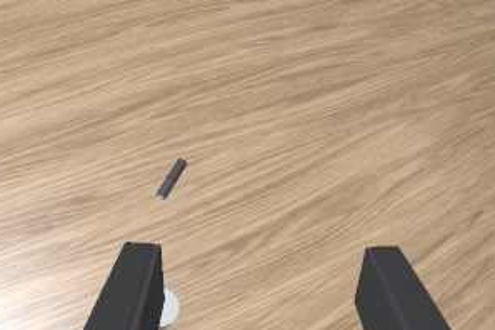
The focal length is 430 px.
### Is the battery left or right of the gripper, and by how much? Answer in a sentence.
For the fingers to line up with the battery, the hand should shift 6.8 centimetres left.

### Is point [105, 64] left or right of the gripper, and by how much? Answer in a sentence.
For the fingers to line up with point [105, 64], the hand should shift 15.6 centimetres left.

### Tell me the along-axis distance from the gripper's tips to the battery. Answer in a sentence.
In the pointing direction, the distance still to close between the jaws and the battery is 27.3 centimetres.

